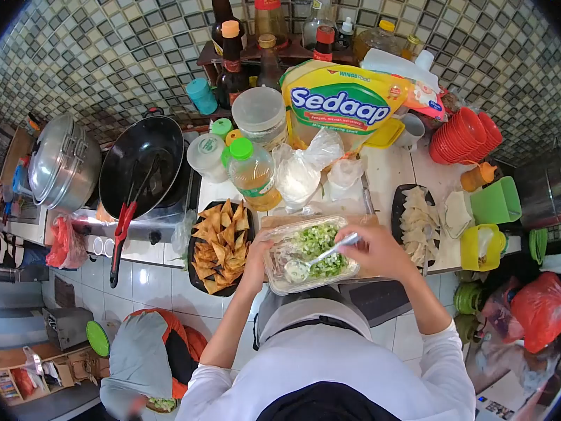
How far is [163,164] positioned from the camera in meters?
0.617

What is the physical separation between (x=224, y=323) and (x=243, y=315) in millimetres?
37

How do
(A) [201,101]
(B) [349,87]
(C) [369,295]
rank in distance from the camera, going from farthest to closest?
(C) [369,295]
(A) [201,101]
(B) [349,87]

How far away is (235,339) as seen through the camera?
34.3 centimetres

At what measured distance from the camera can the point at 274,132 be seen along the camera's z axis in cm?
35.8

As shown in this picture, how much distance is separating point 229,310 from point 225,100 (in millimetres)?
444

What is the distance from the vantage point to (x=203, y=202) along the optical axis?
0.528m

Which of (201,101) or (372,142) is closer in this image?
(201,101)

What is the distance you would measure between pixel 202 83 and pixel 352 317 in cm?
61.2

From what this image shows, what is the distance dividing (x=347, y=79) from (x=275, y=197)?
0.932 ft

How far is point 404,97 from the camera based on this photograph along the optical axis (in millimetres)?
278

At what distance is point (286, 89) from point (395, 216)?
38.7cm

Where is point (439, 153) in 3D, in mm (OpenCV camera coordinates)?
(433, -159, 455)

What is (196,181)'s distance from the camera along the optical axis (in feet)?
2.145

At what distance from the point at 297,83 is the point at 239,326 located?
425 millimetres

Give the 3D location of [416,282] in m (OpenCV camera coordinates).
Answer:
(0.204, 0.106, 0.263)

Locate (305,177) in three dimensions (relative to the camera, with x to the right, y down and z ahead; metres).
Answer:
(0.049, -0.064, 0.416)

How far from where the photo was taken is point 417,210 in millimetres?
470

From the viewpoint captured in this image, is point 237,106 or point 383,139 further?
point 383,139

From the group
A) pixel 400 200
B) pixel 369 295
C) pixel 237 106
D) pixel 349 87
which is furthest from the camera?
pixel 369 295

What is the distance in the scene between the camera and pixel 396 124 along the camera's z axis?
42.4cm

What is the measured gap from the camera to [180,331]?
1.021 meters
